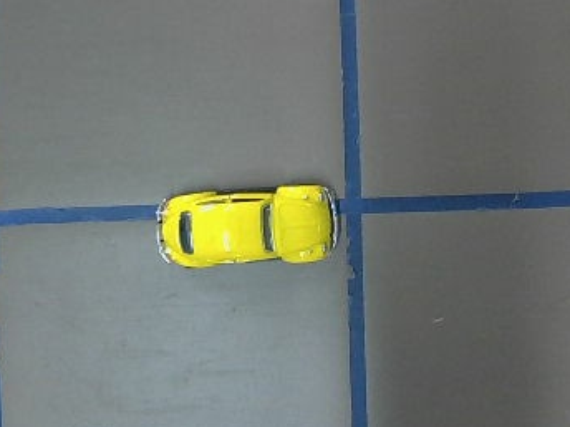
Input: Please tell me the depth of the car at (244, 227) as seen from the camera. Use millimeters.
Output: about 459 mm
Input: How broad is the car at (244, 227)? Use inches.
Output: about 1.7 in
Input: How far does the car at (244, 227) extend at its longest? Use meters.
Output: about 0.114 m
